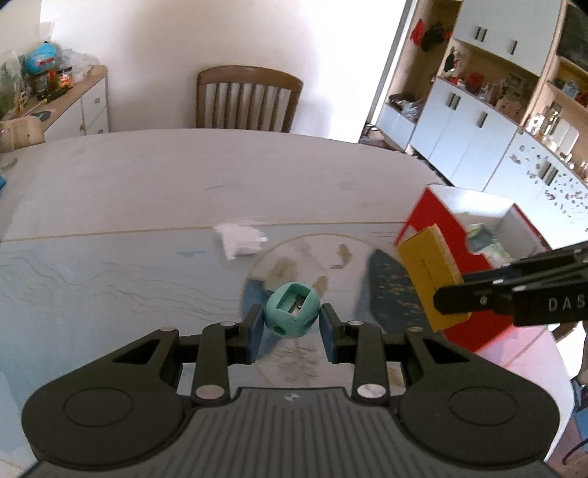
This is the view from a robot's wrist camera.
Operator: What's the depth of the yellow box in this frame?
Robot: 176 millimetres
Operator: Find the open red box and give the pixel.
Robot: [437, 217]
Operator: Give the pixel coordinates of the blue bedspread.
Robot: Not in view
